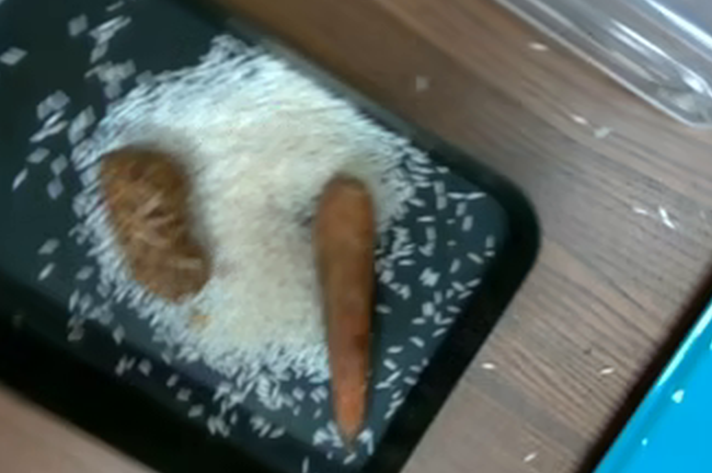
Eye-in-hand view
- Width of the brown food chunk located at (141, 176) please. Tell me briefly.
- Just about 3.1 cm.
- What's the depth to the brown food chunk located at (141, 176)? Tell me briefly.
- Depth: 29.2 cm.
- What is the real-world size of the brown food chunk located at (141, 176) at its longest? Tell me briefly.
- 6.7 cm end to end.
